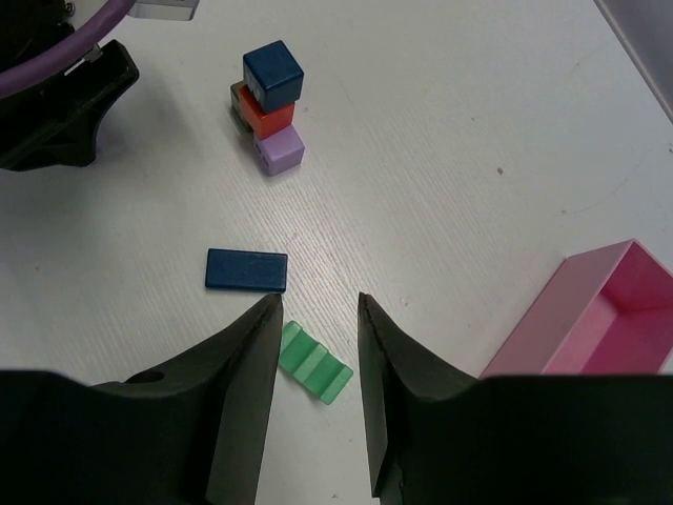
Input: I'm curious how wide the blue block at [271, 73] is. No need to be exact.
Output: About 4 cm, judging by the image.
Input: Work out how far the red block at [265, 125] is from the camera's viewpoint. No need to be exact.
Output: The camera is 30 cm from the red block at [265, 125].
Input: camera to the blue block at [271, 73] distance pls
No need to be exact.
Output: 26 cm or so.
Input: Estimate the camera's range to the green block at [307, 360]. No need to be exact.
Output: Roughly 29 cm.
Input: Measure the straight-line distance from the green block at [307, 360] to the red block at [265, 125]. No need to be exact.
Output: I get 17 cm.
